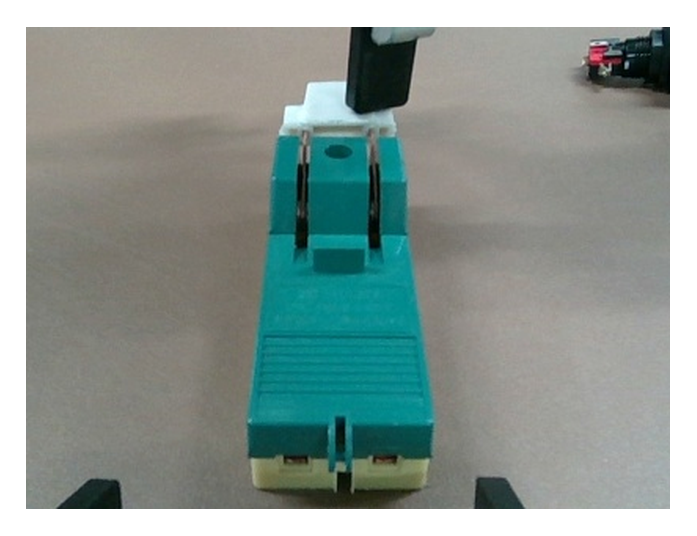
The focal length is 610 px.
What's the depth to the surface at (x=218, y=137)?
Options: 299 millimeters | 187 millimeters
299 millimeters
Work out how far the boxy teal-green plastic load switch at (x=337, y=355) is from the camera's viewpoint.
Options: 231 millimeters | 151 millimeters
151 millimeters
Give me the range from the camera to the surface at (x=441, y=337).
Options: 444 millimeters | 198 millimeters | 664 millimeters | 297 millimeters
198 millimeters
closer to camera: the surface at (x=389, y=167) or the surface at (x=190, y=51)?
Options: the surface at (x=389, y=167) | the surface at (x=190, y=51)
the surface at (x=389, y=167)
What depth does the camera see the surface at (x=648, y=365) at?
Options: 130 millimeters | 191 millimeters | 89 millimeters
191 millimeters
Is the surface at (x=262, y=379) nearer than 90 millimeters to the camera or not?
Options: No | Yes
No
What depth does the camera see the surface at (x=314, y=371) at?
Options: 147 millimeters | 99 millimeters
147 millimeters
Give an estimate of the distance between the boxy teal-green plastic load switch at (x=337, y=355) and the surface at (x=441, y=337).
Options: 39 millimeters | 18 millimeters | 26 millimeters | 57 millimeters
57 millimeters
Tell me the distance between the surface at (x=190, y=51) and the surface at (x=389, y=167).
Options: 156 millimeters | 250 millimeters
250 millimeters
